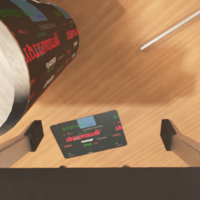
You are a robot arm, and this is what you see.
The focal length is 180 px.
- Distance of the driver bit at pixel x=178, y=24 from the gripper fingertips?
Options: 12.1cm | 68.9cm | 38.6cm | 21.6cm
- 12.1cm
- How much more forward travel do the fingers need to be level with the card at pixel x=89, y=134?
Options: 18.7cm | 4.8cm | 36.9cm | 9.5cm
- 4.8cm
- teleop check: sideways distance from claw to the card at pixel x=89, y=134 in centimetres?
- left by 1.8cm
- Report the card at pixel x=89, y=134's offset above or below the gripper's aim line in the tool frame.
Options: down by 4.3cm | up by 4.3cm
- down by 4.3cm
